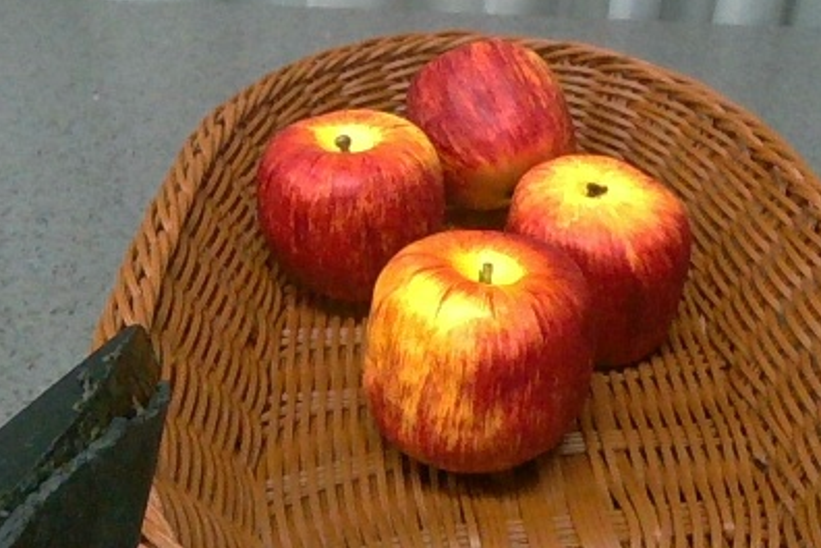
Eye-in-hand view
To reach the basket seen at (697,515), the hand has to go right.
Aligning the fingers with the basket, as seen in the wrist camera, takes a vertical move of 14.3 centimetres down.
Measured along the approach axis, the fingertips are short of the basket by 8.1 centimetres.
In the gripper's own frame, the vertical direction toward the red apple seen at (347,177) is down.
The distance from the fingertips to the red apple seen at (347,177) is 19.4 centimetres.
